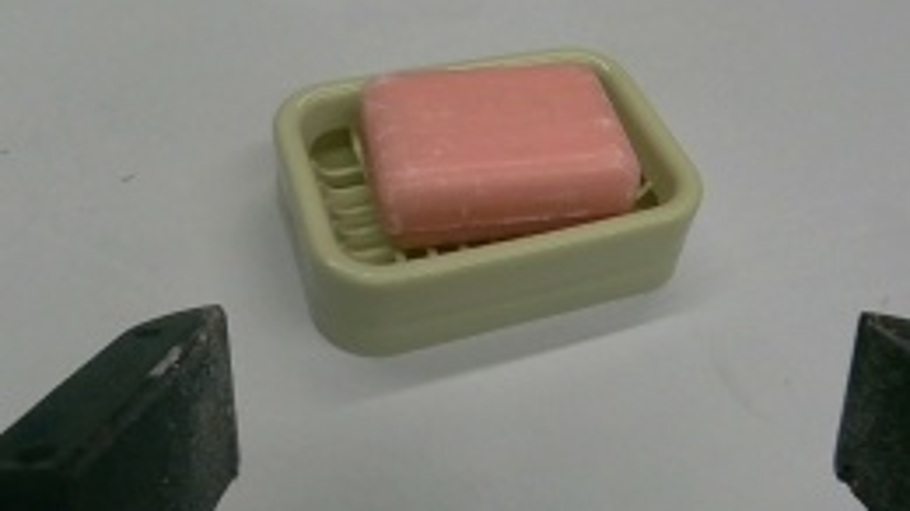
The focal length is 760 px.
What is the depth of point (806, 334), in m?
0.24
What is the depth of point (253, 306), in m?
0.23
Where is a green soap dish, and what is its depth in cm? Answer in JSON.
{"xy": [397, 299], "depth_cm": 20.6}
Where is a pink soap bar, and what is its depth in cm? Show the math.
Position in the image: (502, 155)
Endpoints: (370, 165), (624, 137)
Apparent span = √((624 − 370)² + (165 − 137)²) = 256 px
True span ≈ 7.4 cm
Depth = focal length × true span / apparent span = 760 × 7.4 / 256 = 22.0 cm
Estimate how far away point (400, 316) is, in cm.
21.2
